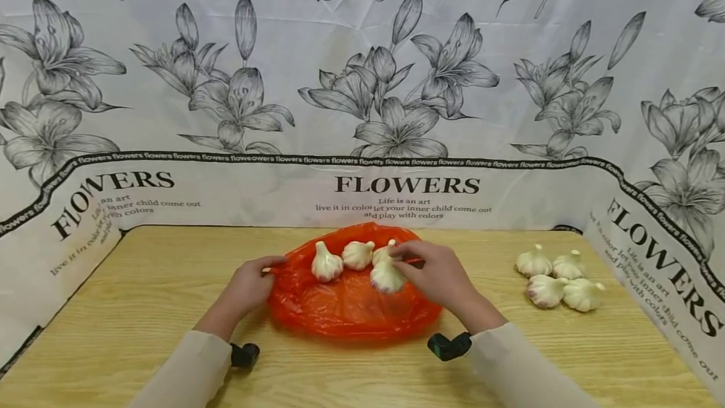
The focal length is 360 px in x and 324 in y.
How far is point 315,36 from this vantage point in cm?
55.3

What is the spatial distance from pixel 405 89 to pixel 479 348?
1.483ft

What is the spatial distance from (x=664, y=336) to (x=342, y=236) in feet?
1.873

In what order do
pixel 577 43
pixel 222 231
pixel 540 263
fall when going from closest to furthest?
pixel 577 43
pixel 540 263
pixel 222 231

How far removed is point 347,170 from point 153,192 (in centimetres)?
40.4

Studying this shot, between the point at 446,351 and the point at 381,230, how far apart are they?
0.962 ft

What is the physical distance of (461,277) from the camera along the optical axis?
1.541 feet

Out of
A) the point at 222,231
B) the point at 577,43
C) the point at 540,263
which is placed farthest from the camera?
the point at 222,231

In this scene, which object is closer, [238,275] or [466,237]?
[238,275]

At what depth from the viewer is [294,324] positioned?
551 millimetres

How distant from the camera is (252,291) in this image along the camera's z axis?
541mm

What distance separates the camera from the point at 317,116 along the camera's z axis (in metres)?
0.643

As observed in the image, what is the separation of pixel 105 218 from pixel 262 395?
1.674 ft

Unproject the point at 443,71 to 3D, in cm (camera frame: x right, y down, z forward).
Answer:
(13.7, -25.0, 59.7)

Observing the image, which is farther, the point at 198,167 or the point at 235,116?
the point at 198,167

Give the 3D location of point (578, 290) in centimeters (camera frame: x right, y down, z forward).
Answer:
(37.1, 16.4, 61.2)

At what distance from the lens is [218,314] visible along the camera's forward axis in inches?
19.25

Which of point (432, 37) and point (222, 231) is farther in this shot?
point (222, 231)

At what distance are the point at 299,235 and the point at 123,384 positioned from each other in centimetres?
38.6

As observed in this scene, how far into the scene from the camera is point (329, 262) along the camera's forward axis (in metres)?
0.652

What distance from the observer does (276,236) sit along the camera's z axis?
0.777 m

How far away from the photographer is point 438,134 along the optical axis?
2.197 feet

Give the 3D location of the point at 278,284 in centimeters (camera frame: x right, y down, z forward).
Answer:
(-13.9, 14.8, 60.7)
